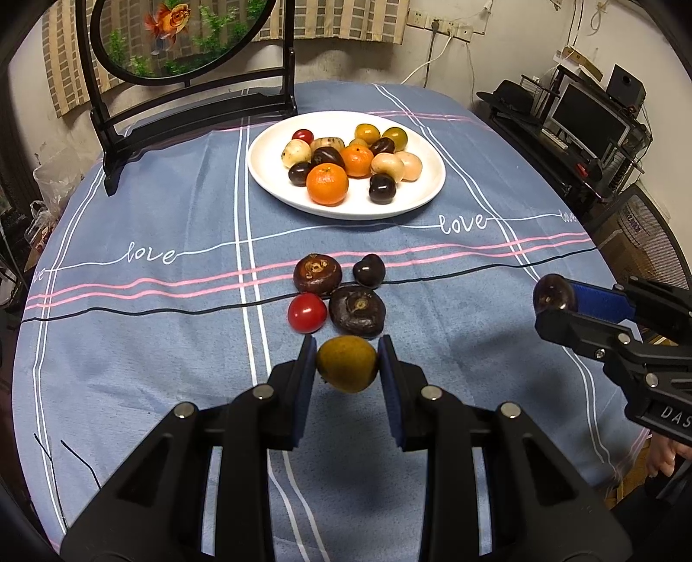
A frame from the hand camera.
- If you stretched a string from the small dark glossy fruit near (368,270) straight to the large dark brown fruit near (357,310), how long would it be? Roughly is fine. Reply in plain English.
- The real-world distance between the small dark glossy fruit near (368,270) and the large dark brown fruit near (357,310) is approximately 0.04 m.
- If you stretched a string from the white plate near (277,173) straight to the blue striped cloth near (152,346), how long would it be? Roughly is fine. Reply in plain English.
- The real-world distance between the white plate near (277,173) and the blue striped cloth near (152,346) is approximately 0.25 m.
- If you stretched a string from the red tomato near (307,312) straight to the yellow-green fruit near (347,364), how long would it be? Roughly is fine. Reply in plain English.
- The real-world distance between the red tomato near (307,312) and the yellow-green fruit near (347,364) is approximately 0.10 m.
